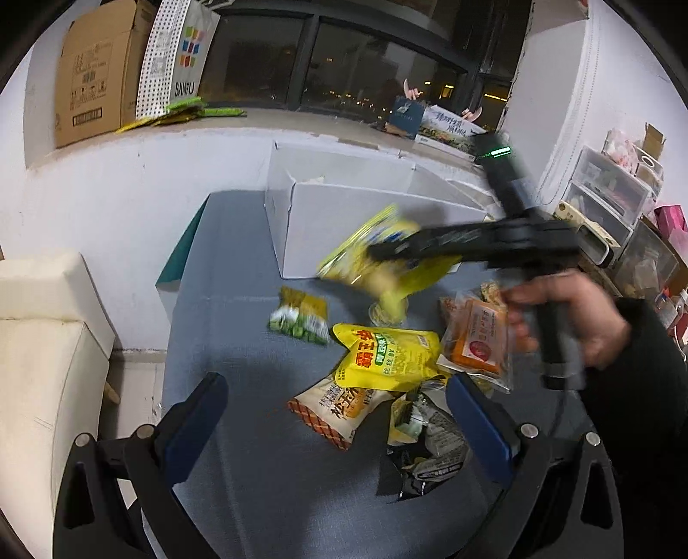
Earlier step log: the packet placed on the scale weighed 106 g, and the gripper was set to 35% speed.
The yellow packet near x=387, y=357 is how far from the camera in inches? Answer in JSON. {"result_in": 8.7}
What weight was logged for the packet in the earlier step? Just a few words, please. 106 g
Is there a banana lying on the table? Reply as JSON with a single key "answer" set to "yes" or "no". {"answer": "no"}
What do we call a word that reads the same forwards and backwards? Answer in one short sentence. A word that reads the same both ways is called a palindrome.
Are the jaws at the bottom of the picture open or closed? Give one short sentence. The jaws at the bottom are open, with a wide gap between them.
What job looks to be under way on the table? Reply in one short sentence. Packaged snacks are being moved around between the table and a white box using hand-held grippers.
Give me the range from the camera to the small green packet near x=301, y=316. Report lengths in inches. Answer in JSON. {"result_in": 9.4}
